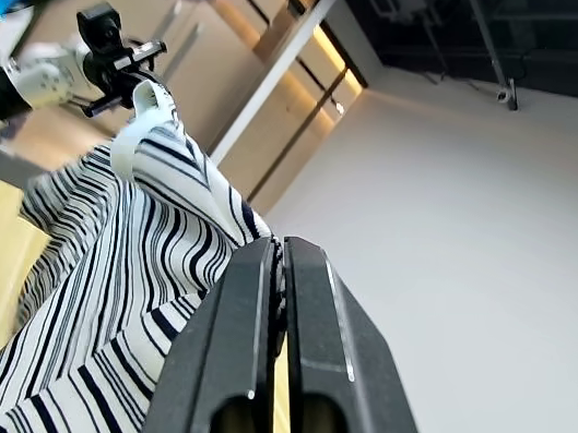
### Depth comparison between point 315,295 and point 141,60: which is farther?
point 141,60

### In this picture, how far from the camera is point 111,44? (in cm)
44.2 cm

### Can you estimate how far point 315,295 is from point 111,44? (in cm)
50.8 cm

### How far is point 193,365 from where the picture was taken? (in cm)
5.8 cm

